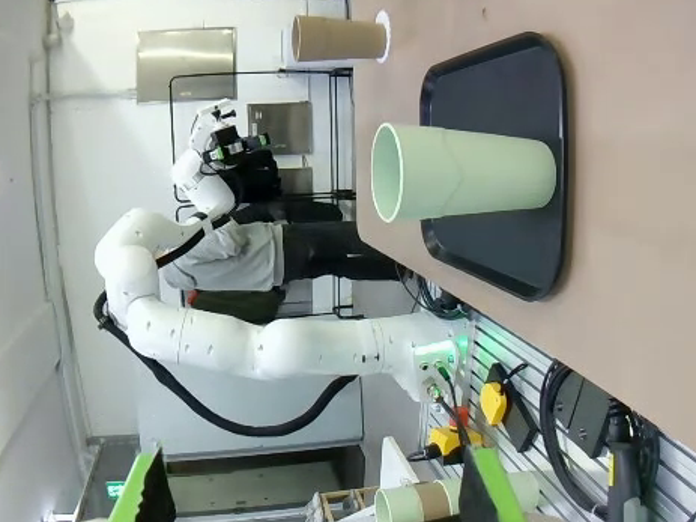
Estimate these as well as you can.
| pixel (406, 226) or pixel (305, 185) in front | Pixel (406, 226) |
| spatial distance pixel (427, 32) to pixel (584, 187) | 41.1 centimeters |
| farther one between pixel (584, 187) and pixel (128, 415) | Pixel (128, 415) |
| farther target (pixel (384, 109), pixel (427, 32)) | Pixel (384, 109) |
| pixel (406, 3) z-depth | 80.9 centimeters |
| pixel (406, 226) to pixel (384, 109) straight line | 23.4 centimeters |
